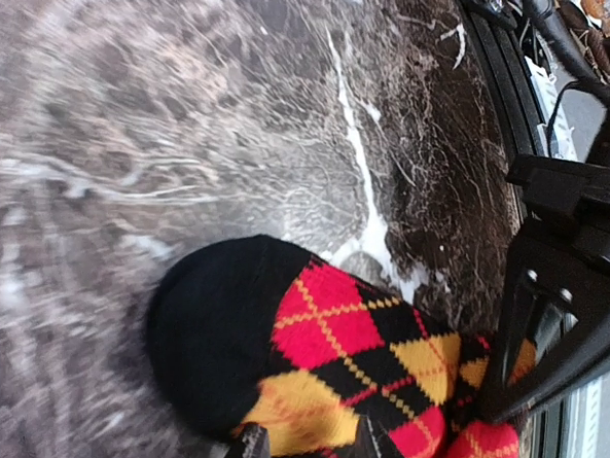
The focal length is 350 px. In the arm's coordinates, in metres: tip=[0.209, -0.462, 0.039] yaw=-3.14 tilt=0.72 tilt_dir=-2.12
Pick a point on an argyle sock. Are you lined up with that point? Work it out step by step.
Argyle sock: at (266, 337)
Where the gripper would land, going straight down: (299, 426)
Error right in the image ≈ -0.009 m
Error up in the image ≈ 0.029 m
Image right, in the arm's axes = (cos(yaw), sin(yaw)) = (cos(-3.14), sin(-3.14)) = (-1.000, -0.002)
Image up, in the arm's axes = (-sin(yaw), cos(yaw)) = (0.002, -1.000)
Move = error right × image right + error up × image up = -0.009 × (-1.000, -0.002) + 0.029 × (0.002, -1.000) = (0.009, -0.029) m
New position = tip + move = (0.209, -0.462) + (0.009, -0.029) = (0.218, -0.491) m
Length of the move = √(0.009² + (-0.029)²) = 0.030 m
Lined up (within 0.02 m)? 0.030 ≥ 0.02, so no
